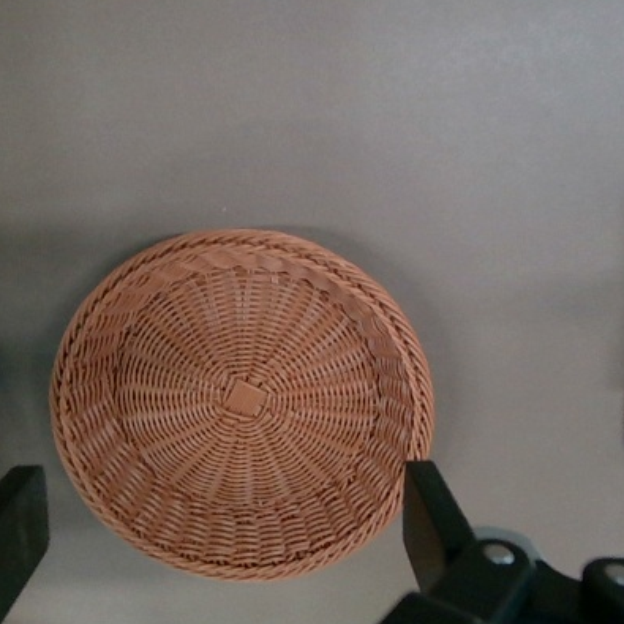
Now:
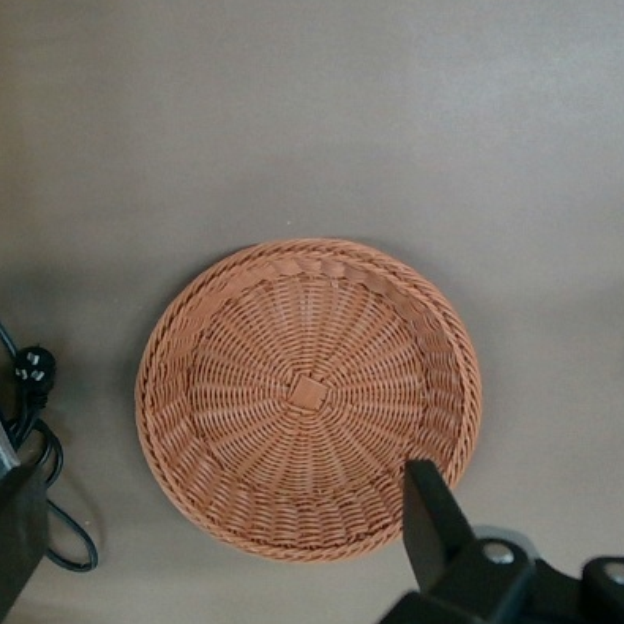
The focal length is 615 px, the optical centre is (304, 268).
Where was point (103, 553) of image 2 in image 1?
hidden
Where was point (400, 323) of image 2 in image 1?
[348, 323]
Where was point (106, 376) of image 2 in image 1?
[28, 373]
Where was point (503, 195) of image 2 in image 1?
[468, 181]
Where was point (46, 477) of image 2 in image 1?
out of view
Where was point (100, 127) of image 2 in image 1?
[12, 98]
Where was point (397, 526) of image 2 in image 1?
[341, 544]
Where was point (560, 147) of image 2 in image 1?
[535, 128]
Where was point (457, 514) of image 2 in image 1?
on the gripper
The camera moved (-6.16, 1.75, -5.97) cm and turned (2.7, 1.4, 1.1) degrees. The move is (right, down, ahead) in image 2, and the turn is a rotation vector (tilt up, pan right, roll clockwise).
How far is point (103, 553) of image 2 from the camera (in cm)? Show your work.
Same point in image 1: hidden, so can't triangulate
Estimated depth ≈ 60.2 cm
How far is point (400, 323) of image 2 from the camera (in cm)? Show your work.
Same point in image 1: (348, 323)
Lens distortion: small
Corrected for the turn = (348, 323) rotated by (-2.7, -1.4, -1.1) degrees = (334, 352)
Disparity in x = 334 - 400 = -66 px
Pixels from centre = 334 - 304 = 30 px
Depth = (focal length × move right - pixels from centre × move ahead) / disparity = (615 × (-6.16) - 30 × (-5.97)) / (-66) = (-3788.4 - (-179.1)) / (-66) = -3609.3 / (-66) = 54.7 cm
